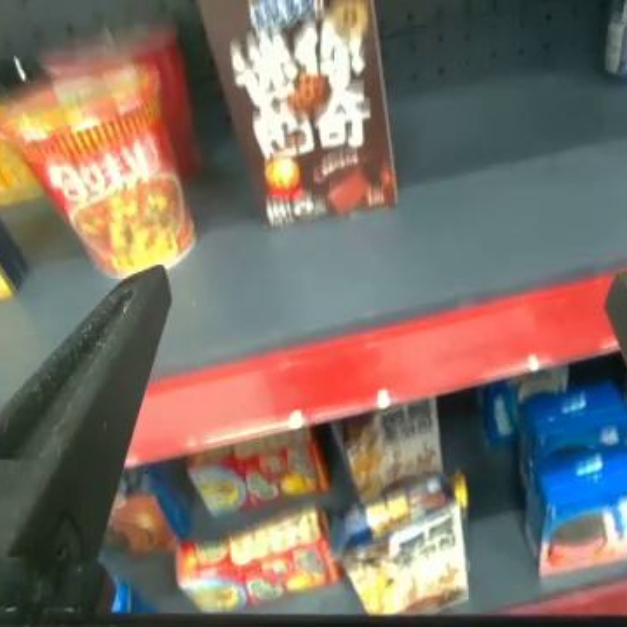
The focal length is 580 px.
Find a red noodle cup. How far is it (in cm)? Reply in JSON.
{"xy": [82, 124], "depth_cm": 28.8}
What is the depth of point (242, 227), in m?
0.383
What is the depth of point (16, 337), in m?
0.334
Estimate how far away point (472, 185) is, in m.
0.380
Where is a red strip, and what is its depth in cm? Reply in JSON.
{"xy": [438, 354], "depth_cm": 29.8}
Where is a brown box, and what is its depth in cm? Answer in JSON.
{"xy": [295, 46], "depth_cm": 30.4}
